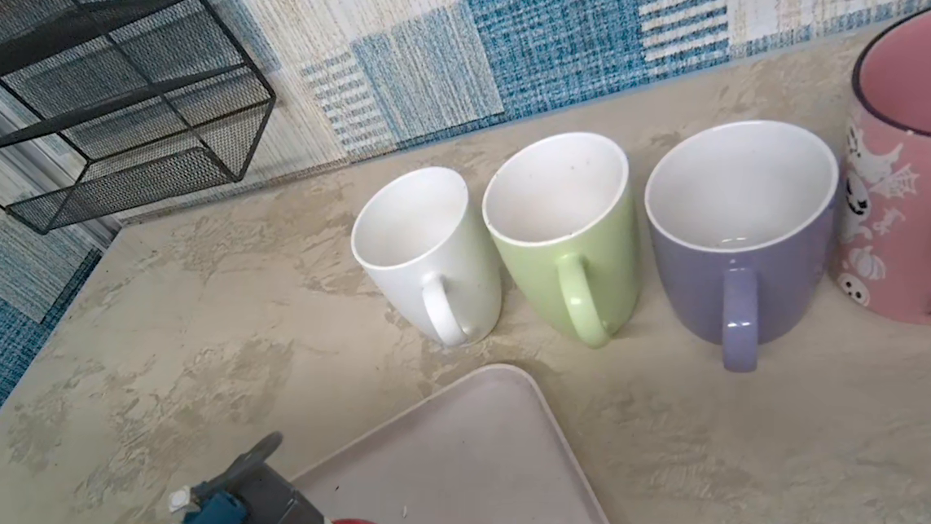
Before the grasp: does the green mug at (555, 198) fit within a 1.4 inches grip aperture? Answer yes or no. no
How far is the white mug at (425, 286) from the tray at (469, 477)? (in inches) 4.4
